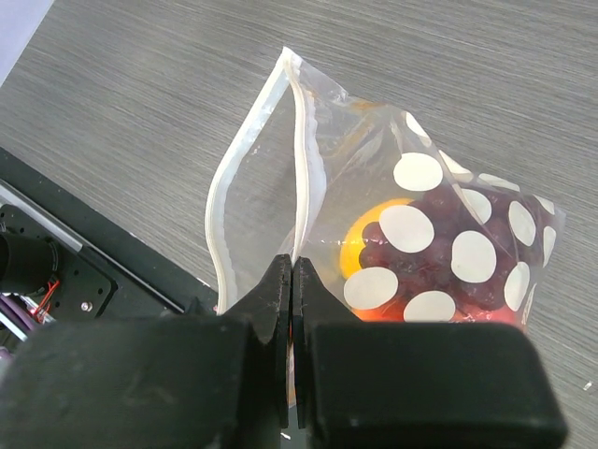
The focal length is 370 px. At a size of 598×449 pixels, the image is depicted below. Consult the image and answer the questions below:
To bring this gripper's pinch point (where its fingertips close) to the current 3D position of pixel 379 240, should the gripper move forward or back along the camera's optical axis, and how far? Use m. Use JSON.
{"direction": "forward", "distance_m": 0.024}

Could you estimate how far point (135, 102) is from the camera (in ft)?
1.433

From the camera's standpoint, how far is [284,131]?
38.1 centimetres

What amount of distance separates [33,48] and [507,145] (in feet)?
1.987

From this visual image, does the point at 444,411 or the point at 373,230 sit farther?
the point at 373,230

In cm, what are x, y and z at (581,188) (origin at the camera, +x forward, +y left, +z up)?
(30.3, -23.5, 3.0)

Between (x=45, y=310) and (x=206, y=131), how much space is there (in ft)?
0.870

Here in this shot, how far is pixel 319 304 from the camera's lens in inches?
3.70

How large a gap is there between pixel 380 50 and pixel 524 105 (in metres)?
0.146

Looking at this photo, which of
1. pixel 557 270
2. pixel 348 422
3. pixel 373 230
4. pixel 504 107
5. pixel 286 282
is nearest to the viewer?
pixel 348 422

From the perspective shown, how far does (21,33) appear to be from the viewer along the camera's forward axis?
51.5cm

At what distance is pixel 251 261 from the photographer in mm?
362

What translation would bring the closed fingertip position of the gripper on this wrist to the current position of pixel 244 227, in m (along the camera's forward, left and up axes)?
(0.222, 0.054, 0.014)

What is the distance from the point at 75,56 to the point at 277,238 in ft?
1.247

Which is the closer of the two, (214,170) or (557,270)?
(557,270)

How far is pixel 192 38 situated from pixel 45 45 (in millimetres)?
228

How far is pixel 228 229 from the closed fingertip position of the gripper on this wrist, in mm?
236

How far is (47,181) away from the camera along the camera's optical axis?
1.487 feet

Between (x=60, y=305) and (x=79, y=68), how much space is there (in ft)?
0.986

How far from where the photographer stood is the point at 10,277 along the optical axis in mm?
354

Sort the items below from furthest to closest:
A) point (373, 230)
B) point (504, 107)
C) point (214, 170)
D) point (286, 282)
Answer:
point (214, 170) → point (504, 107) → point (373, 230) → point (286, 282)

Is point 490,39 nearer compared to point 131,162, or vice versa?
point 490,39

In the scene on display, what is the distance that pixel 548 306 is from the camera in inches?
11.53

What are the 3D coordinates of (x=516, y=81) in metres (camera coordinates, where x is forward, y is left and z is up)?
(0.332, -0.198, 0.130)

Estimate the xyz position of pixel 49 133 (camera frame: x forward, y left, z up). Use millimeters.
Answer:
(462, 321, 116)

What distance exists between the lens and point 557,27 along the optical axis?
332 millimetres

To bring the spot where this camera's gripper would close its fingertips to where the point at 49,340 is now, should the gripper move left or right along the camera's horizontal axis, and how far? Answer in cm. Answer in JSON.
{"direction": "left", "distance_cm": 2.1}
